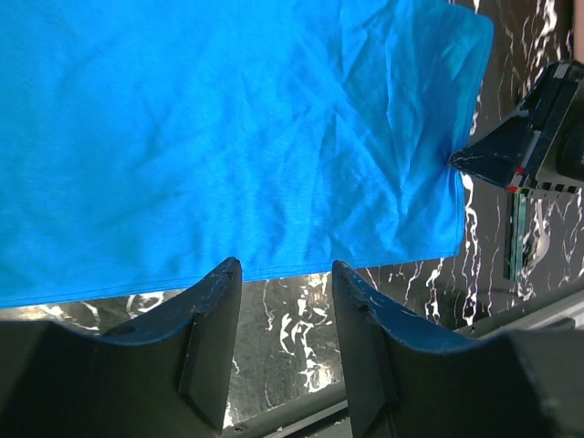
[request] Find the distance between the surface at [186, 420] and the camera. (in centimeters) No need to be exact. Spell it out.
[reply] Eight centimetres.
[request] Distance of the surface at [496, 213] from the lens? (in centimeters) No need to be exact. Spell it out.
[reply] Forty-one centimetres.
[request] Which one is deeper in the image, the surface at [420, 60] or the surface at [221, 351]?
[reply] The surface at [420, 60].
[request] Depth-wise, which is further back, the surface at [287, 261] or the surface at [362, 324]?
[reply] The surface at [287, 261].
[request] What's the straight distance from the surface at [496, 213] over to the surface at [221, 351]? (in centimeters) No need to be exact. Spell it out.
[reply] Forty centimetres.
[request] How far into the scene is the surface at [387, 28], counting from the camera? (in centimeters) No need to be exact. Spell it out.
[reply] Thirty centimetres.
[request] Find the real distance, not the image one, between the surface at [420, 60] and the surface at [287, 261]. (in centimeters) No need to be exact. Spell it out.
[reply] Twenty-two centimetres.
